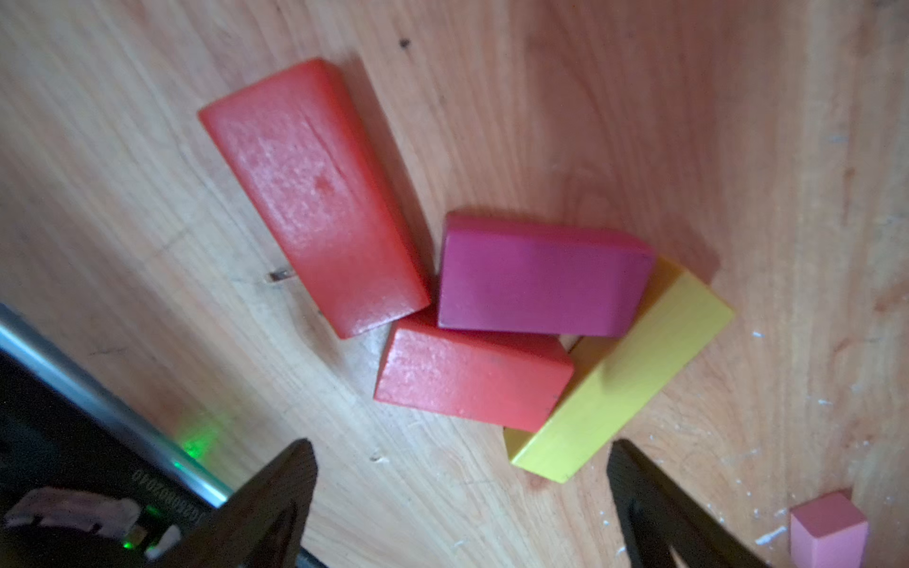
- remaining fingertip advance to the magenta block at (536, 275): 0.019m
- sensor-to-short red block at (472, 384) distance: 0.103m
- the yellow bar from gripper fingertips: 0.062m
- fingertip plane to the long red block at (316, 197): 0.014m
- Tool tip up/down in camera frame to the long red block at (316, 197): up
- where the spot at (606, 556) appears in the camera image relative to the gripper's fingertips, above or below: below
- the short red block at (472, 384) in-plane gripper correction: right: 0.004m and up: 0.012m
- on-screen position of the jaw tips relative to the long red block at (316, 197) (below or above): below
